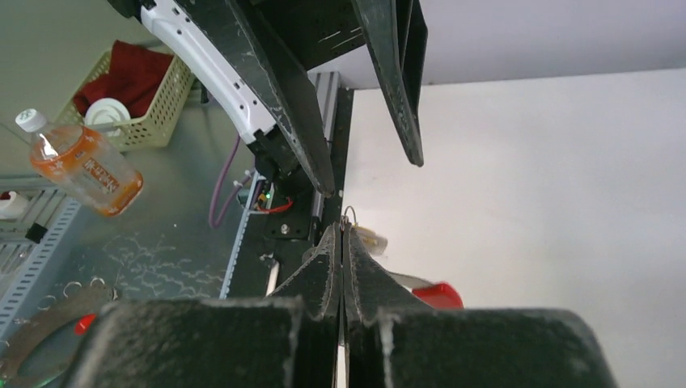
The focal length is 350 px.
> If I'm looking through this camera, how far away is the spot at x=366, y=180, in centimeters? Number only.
58.6
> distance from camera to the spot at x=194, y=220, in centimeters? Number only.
58.4
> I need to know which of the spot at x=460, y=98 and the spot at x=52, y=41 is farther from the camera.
spot at x=52, y=41
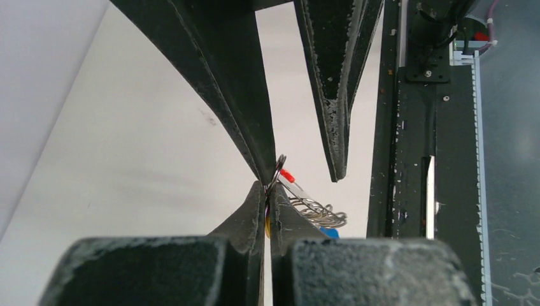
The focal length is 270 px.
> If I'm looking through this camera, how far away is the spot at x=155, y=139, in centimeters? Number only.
56.0
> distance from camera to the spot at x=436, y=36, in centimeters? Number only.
46.8
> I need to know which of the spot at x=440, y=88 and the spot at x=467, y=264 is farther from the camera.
spot at x=440, y=88
